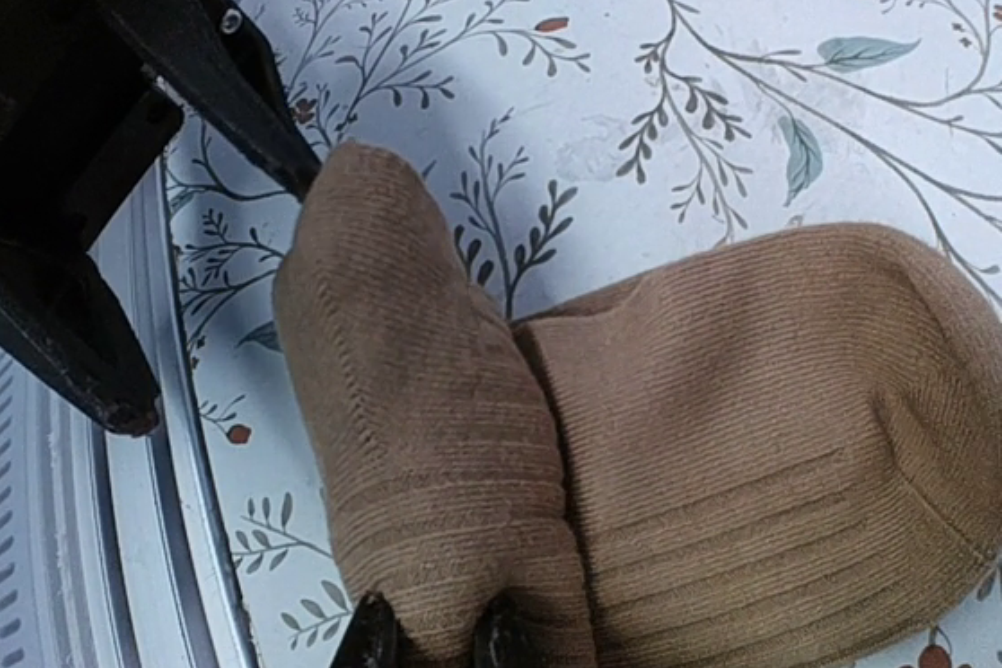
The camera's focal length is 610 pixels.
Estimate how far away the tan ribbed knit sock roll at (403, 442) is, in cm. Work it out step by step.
Real size: about 3.7 cm
Opposite edges: (321, 463), (546, 407)
Size in pixels = sqrt((546 - 321)^2 + (463 - 407)^2) = 232 px
Distance from the camera = focal length * real size / size in pixels = 610 * 3.7 / 232 = 9.7 cm
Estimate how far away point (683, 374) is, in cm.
9.9
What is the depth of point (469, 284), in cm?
10.6
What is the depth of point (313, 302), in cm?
9.5
